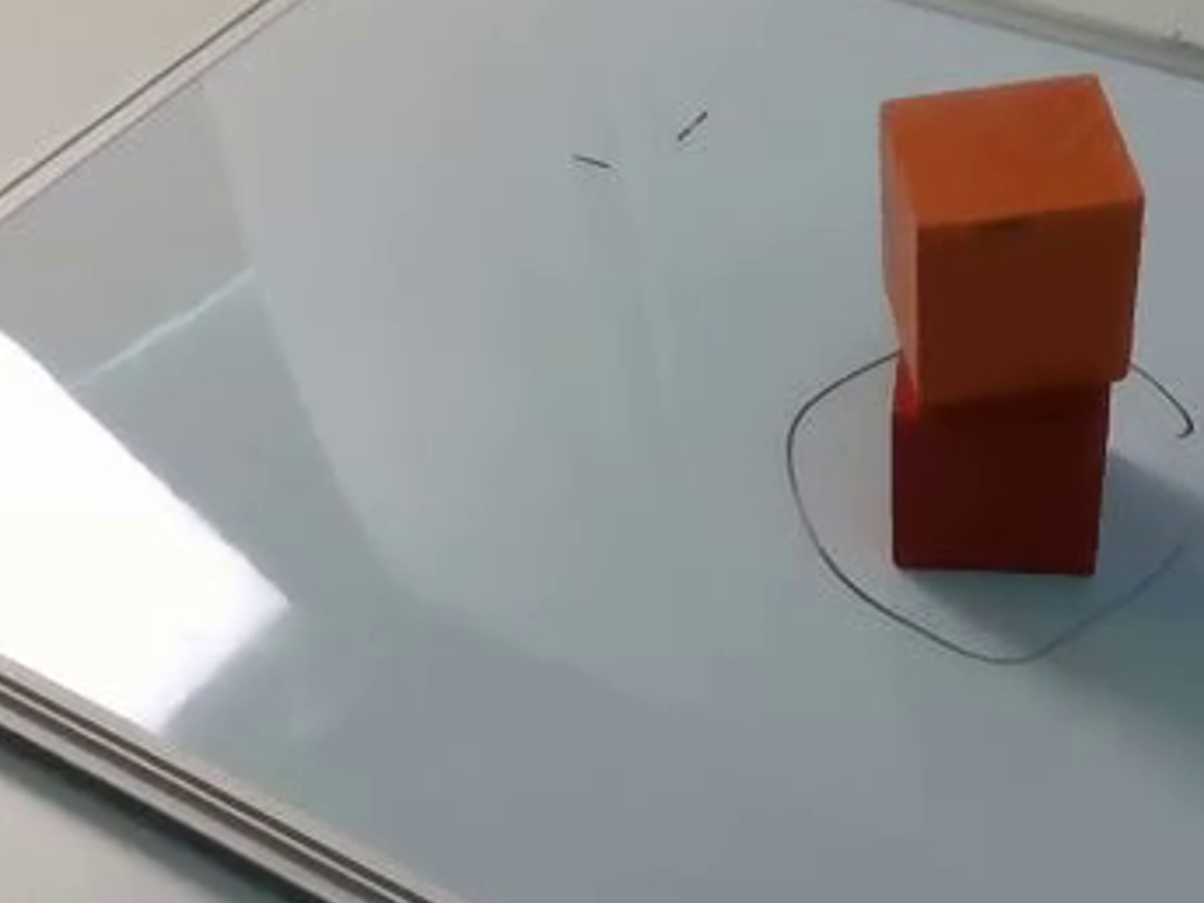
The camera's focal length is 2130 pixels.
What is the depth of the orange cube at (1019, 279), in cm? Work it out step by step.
True size ~ 6.7 cm
Edges: (995, 90), (1034, 388)
Size in pixels = sqrt((1034 - 995)**2 + (388 - 90)**2) = 301 px
Depth = focal length * true size / size in pixels = 2130 * 6.7 / 301 = 47.4 cm
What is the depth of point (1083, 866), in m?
0.463
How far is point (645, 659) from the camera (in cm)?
51.5
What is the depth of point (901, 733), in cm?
49.2
